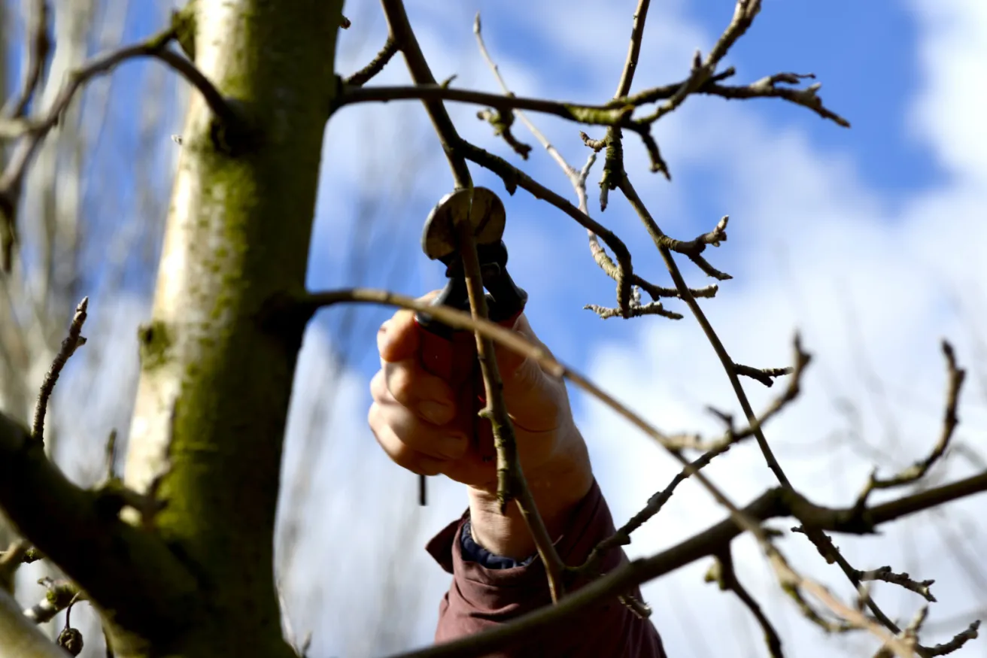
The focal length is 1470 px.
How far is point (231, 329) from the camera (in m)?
0.64
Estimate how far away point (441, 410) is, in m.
0.88
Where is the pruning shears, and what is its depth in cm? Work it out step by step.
Pixel: (500, 300)
Opposite edges: (423, 504), (474, 187)
Span in pixels = sqrt((474 - 423)^2 + (504 - 187)^2) = 321 px
Physical span: about 18.0 cm
Distance = focal length * physical span / span in pixels = 1470 * 18.0 / 321 = 82.4 cm
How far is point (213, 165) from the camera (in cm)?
66.6
